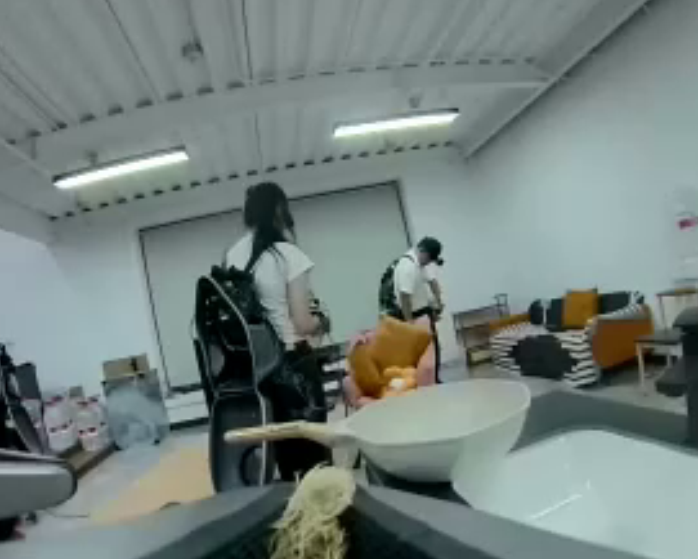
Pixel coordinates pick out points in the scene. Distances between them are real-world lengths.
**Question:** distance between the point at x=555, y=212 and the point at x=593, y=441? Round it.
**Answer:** 13 ft

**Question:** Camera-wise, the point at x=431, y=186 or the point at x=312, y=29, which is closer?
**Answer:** the point at x=312, y=29

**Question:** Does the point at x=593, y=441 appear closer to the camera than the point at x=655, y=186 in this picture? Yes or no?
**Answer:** yes

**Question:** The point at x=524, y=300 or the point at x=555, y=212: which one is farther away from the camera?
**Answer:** the point at x=524, y=300

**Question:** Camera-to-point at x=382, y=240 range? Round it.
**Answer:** 17 ft

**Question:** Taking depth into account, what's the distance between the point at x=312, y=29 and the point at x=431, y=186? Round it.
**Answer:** 10 ft

